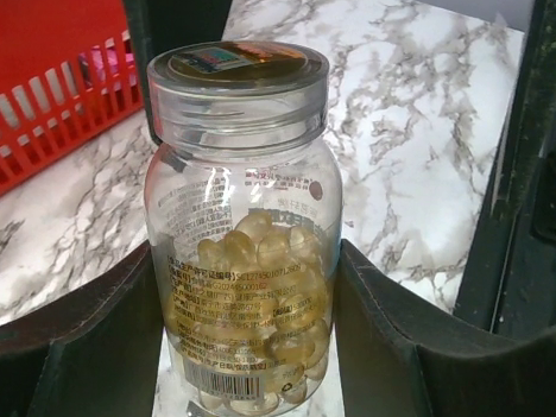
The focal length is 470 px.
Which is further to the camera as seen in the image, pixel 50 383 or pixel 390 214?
pixel 390 214

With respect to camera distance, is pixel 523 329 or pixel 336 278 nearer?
pixel 336 278

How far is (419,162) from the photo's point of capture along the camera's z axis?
48.8cm

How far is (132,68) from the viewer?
452mm

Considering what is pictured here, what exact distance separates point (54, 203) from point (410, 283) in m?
0.33

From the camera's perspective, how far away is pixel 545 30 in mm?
85

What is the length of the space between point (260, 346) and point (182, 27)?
0.292 feet

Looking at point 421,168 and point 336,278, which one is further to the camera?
point 421,168

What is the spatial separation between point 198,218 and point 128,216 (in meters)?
0.35

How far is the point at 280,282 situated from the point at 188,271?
0.070 ft

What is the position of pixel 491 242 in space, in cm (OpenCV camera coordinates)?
(20.0, 3.2, 43.8)

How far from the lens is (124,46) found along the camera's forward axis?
0.42m

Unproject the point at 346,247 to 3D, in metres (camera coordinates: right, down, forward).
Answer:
(0.020, 0.011, 0.134)

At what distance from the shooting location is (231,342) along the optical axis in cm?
11.2

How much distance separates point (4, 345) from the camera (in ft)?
0.23

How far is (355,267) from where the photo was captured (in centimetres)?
11.6

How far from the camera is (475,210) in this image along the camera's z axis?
45.6 centimetres

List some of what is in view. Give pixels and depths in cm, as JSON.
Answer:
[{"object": "pills", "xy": [256, 304], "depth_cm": 10.8}, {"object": "bottle", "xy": [245, 258], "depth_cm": 10.3}]
